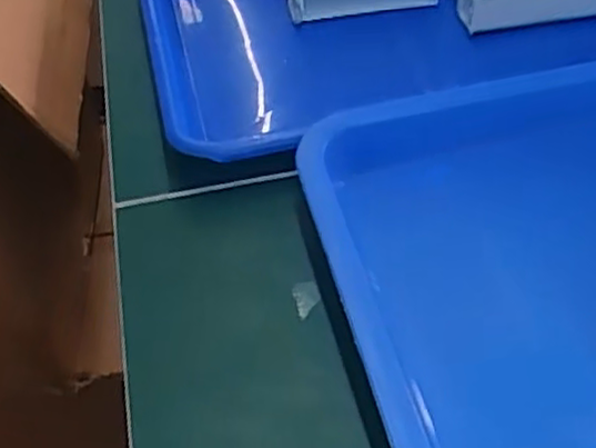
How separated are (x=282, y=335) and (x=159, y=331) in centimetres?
6.1

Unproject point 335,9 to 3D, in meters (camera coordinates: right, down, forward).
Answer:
(0.026, -0.147, 0.542)

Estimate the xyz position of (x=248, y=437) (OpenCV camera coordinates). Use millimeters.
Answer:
(-22, 95, 352)

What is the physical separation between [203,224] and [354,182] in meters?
0.087

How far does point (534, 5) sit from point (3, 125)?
1.138ft

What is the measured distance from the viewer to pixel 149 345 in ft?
1.249

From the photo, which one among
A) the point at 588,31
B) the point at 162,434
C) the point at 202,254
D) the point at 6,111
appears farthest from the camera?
the point at 588,31

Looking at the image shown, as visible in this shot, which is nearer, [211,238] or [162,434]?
[162,434]

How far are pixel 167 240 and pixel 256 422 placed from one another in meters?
0.120

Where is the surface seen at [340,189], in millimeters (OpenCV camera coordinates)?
(23, -19, 436)

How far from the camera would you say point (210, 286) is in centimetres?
40.3

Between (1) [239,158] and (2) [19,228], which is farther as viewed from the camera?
(2) [19,228]

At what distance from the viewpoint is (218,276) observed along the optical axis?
407 mm

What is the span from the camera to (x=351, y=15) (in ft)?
1.792

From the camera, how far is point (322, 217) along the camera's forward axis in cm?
44.2

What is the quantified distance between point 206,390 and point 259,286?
62 millimetres

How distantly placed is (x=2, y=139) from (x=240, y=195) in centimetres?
16.8

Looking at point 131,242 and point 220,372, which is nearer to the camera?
point 220,372

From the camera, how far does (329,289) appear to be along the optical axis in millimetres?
394

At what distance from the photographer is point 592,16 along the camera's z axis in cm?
52.3

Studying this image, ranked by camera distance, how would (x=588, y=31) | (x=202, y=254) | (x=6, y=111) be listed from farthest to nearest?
(x=588, y=31), (x=6, y=111), (x=202, y=254)

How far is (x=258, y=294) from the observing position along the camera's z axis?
1.305 ft

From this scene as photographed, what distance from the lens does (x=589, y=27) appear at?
532mm
